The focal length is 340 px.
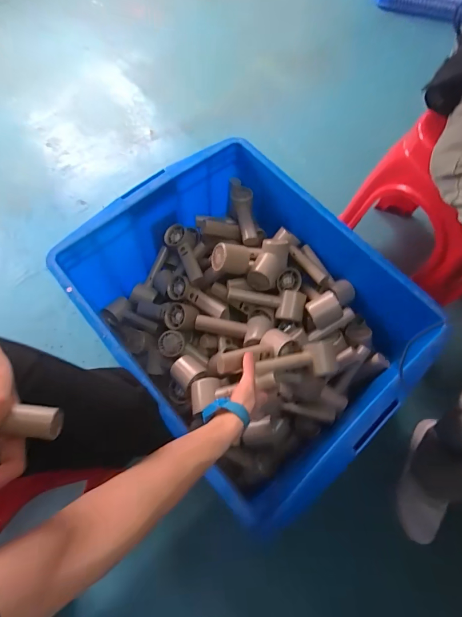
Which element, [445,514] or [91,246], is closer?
[91,246]

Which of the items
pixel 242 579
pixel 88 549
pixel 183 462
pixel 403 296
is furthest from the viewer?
pixel 242 579

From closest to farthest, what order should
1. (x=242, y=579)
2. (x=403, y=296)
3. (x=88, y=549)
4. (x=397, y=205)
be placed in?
(x=88, y=549) < (x=403, y=296) < (x=242, y=579) < (x=397, y=205)

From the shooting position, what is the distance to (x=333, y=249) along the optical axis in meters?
0.719

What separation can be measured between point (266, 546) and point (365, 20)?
1987 millimetres

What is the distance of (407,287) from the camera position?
0.615 metres

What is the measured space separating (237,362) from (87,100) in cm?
125.9

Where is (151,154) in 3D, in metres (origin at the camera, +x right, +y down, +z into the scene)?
(-0.263, -0.506, 1.128)

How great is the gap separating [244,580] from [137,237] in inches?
30.32

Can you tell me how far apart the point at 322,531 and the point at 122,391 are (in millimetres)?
654

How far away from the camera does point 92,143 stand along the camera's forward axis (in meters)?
1.133

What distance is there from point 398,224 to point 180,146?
2.451ft

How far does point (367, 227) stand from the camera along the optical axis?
3.570 ft

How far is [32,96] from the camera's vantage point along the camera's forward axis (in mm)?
1316

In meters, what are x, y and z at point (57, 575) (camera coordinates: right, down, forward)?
(-0.128, 0.197, 0.253)

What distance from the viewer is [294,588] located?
68.9 centimetres

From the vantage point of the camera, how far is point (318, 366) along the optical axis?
1.963ft

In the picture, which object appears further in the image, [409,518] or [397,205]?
[397,205]

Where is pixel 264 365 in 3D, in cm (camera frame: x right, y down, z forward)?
(5.7, 9.7, 58.0)

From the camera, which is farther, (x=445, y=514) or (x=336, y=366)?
(x=445, y=514)

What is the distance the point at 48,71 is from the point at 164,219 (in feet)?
3.475

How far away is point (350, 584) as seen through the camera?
26.85 inches

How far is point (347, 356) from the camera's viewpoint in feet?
2.156
